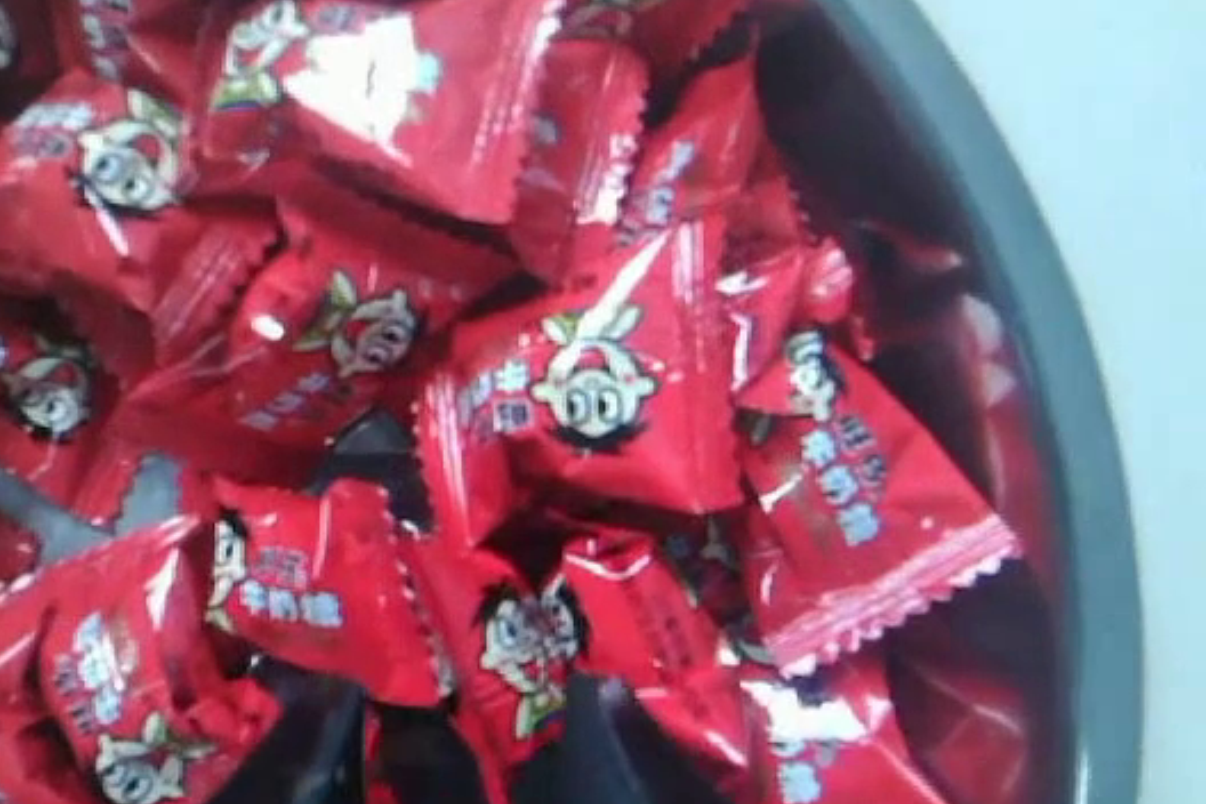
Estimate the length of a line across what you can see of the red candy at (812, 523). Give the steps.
Actual size: about 2.7 cm
Opposite edges: (745, 582), (922, 430)
Size in pixels = sqrt((922 - 745)^2 + (582 - 430)^2) = 233 px
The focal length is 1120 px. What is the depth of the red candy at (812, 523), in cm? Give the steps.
Depth = focal length * actual size / size in pixels = 1120 * 2.7 / 233 = 13.0 cm
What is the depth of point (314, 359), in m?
0.130
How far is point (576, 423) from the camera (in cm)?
12.1
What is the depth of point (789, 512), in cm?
13.0
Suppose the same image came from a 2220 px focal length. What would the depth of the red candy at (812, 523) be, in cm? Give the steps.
Depth = focal length * actual size / size in pixels = 2220 * 2.7 / 233 = 25.7 cm
